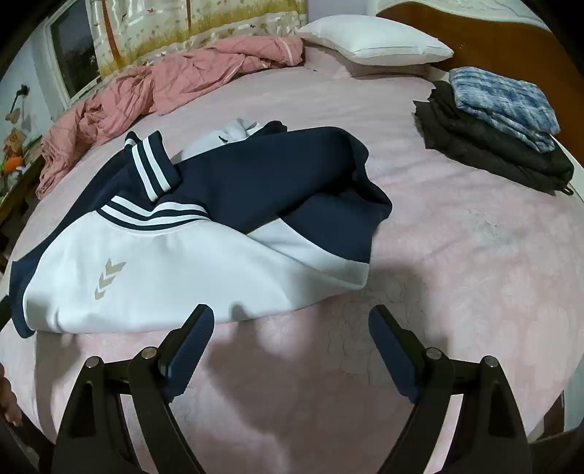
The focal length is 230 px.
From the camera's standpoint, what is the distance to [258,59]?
77.4 centimetres

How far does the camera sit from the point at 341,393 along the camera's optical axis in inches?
4.49

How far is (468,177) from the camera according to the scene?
218mm

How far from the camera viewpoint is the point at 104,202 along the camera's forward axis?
22.0 cm

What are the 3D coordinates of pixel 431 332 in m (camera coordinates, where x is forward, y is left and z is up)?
(0.126, -0.098, -0.061)

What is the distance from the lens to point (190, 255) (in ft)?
0.56

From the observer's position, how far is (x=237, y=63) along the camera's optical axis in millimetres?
742

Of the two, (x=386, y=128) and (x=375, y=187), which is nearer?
(x=375, y=187)

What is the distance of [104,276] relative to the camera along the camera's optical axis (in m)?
0.17

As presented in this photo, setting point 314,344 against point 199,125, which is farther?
point 199,125

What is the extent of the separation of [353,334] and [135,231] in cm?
22.8

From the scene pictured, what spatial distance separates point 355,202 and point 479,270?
0.13 m

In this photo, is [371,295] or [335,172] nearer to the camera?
[371,295]

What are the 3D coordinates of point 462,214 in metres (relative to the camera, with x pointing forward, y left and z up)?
(0.185, -0.181, 0.033)

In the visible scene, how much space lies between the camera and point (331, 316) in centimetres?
14.8

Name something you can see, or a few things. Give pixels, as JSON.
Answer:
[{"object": "white pillow", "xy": [376, 40]}]

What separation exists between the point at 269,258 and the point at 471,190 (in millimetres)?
254

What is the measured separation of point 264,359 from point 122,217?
224 mm
